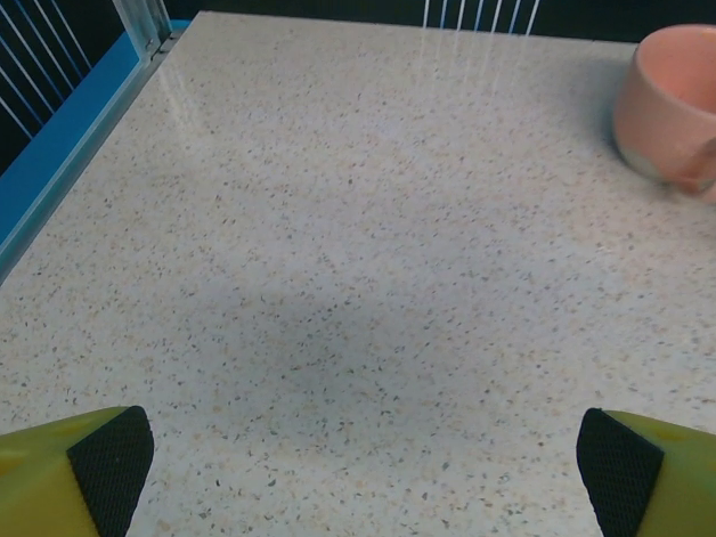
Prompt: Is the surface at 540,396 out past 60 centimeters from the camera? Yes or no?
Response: No.

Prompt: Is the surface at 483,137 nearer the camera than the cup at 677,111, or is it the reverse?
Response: The cup at 677,111.

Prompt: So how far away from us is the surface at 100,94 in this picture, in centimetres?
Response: 44.6 centimeters.

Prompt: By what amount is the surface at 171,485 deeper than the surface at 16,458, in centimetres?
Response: 16.5 centimeters.

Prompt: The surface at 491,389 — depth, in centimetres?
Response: 25.8 centimeters.

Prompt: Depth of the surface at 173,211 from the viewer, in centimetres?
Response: 34.1 centimeters.

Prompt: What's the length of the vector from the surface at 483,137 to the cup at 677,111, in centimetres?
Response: 13.9 centimeters.

